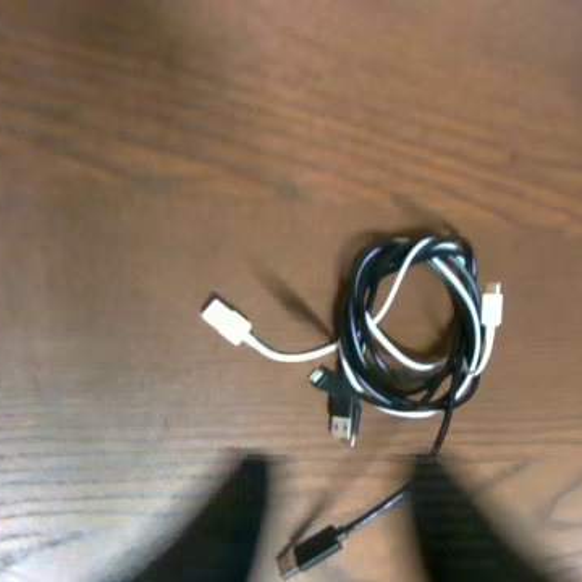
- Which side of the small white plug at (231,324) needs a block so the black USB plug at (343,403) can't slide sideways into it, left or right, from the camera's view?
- right
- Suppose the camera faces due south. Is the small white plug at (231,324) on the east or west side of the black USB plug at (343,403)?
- east
